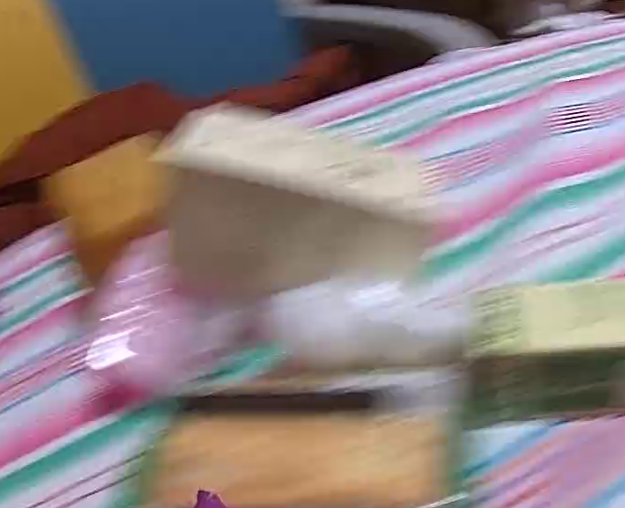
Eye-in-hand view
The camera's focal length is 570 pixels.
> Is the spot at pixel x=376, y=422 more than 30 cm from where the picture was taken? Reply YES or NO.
NO
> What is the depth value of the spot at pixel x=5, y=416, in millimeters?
224 mm
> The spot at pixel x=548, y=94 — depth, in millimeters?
361 mm
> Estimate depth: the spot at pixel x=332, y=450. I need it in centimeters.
14.4 cm
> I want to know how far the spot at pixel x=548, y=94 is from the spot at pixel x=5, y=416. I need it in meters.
0.381 m
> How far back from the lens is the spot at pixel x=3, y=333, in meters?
0.287 m
